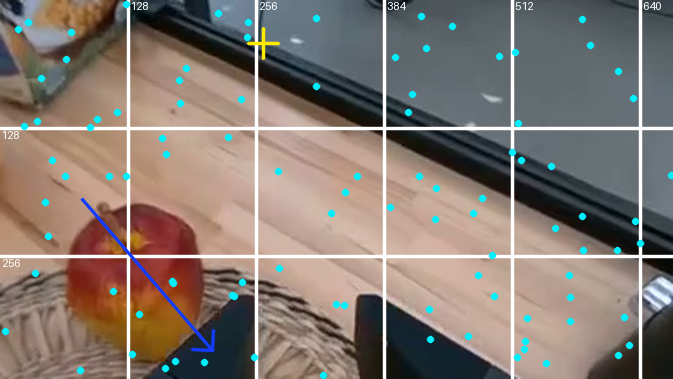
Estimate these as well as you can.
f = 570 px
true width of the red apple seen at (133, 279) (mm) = 69
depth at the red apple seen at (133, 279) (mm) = 280
